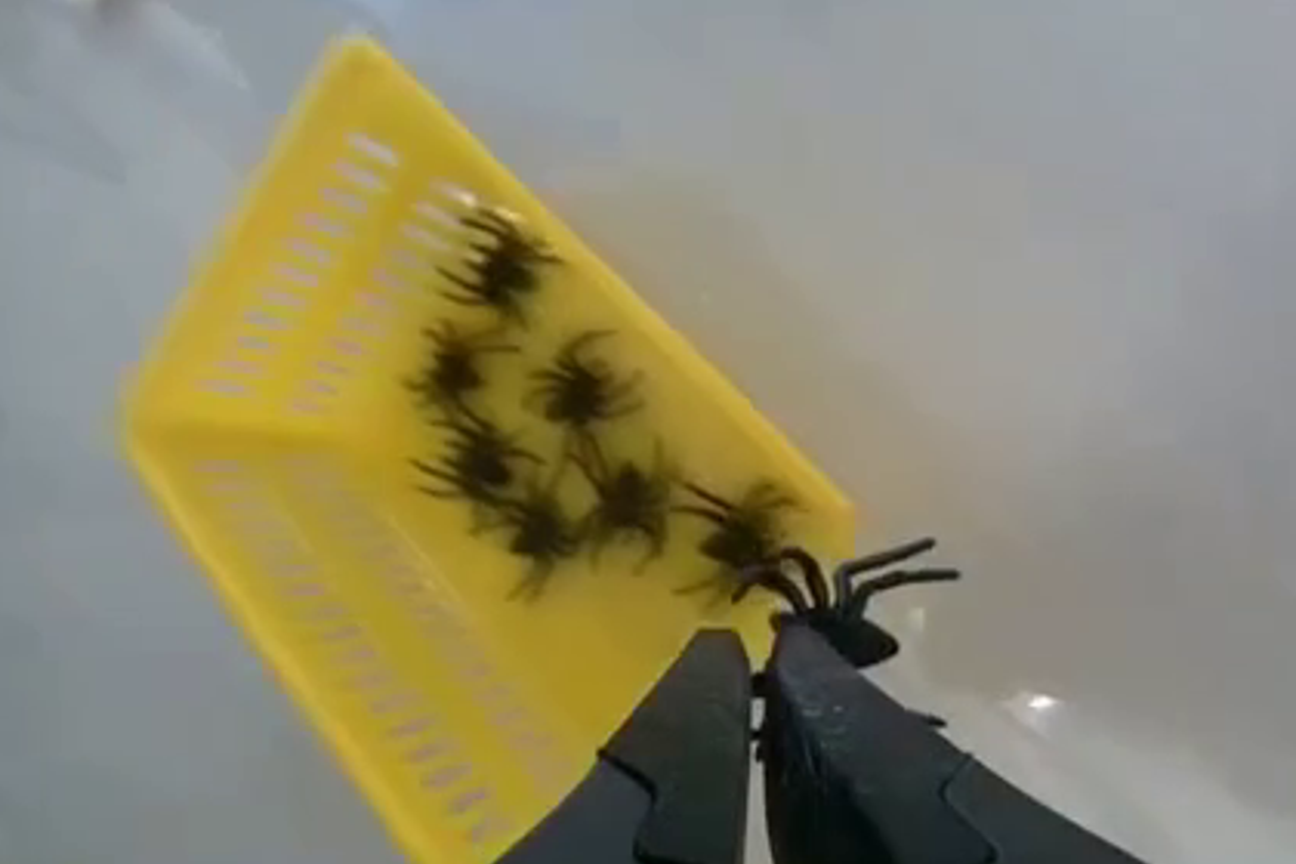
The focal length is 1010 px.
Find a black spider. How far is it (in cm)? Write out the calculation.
Location: (581, 393)
Edge pixels: (544, 417), (611, 368)
Size in the image = sqrt((611 - 544)^2 + (417 - 368)^2) = 83 px
Physical size: about 2.1 cm
Depth = focal length * physical size / size in the image = 1010 * 2.1 / 83 = 25.6 cm
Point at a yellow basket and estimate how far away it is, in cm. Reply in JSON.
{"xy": [467, 686], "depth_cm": 23.8}
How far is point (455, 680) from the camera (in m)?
0.238
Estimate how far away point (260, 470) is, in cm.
25.3
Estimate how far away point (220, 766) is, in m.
0.304
